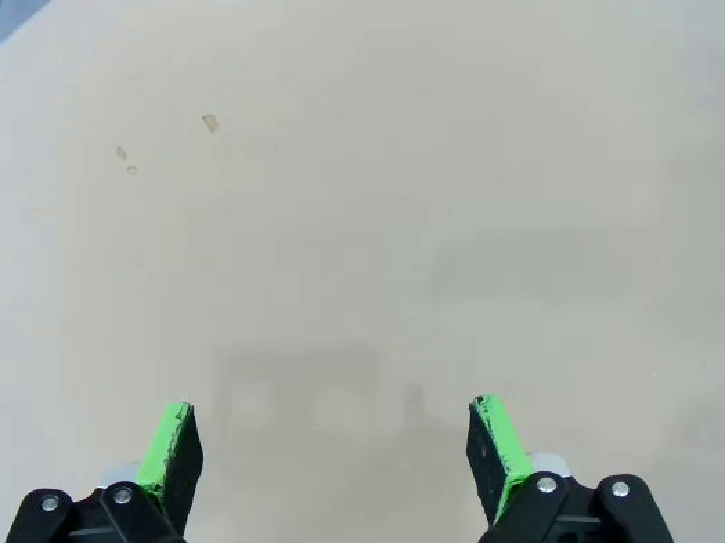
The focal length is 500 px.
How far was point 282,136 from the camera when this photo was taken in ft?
0.84

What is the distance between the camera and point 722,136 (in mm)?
241

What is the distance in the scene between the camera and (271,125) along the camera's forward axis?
0.26 meters

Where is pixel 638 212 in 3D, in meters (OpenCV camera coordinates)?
(0.146, -0.030, 0.236)

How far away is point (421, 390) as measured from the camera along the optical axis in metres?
0.23

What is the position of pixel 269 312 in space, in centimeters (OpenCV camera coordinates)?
(-4.5, 2.0, 24.1)

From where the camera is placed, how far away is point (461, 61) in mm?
256

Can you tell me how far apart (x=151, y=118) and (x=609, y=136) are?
257 millimetres

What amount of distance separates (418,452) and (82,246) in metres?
0.21

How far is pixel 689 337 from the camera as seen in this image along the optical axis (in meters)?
0.23

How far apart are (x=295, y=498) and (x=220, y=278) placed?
0.379 feet

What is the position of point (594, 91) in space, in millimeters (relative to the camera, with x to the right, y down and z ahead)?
(131, -99, 249)

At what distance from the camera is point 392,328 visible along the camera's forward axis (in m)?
0.24

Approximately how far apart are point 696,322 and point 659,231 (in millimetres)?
53

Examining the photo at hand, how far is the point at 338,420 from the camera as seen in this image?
231mm

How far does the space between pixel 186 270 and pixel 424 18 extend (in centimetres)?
19.3

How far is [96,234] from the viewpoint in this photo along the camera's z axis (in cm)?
25.3

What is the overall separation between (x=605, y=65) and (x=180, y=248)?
0.26 metres
